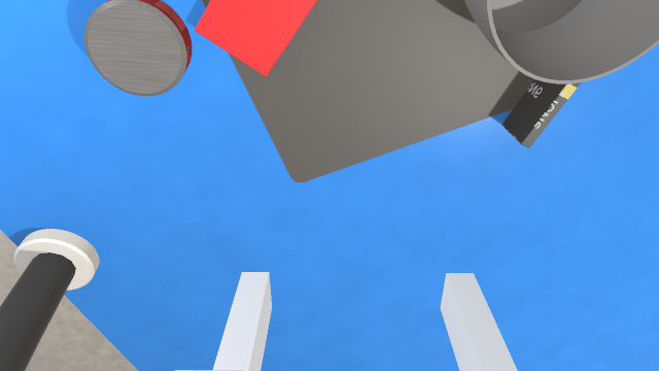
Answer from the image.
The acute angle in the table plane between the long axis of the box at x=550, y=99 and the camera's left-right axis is 66°.
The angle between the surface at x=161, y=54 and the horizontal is 0°.
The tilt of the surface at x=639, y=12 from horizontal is 83°.
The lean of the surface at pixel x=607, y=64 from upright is 3°.
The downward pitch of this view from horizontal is 55°.
